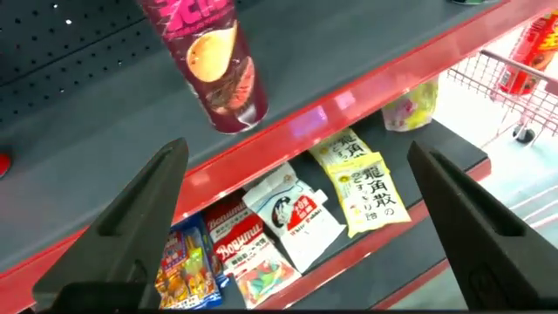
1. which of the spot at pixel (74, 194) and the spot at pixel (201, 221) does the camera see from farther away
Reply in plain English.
The spot at pixel (201, 221) is farther.
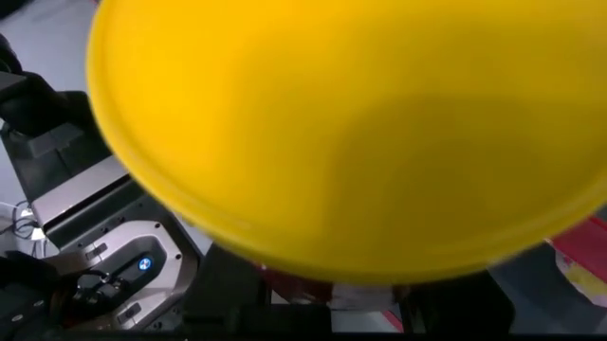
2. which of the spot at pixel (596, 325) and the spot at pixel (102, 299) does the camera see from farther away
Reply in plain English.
The spot at pixel (596, 325) is farther.
